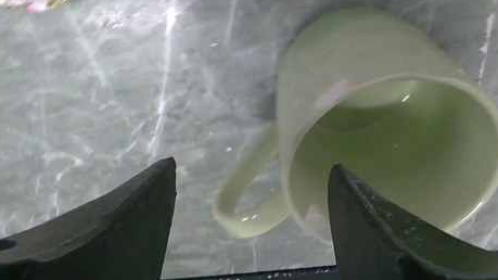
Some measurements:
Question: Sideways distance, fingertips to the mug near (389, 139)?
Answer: Right: 7 cm.

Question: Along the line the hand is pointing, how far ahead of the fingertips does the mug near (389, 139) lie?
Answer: 6 cm.

